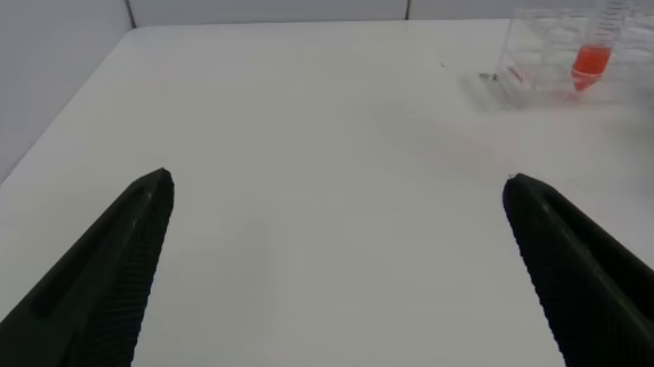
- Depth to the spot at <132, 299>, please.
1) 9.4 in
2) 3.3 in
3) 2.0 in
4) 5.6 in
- 2
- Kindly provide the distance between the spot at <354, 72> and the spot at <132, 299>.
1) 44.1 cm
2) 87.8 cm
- 1
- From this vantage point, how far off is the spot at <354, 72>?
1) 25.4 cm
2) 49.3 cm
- 2
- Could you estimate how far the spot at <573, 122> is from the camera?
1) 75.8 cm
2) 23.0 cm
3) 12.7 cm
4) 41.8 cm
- 4
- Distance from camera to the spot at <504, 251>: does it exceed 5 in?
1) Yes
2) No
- 1
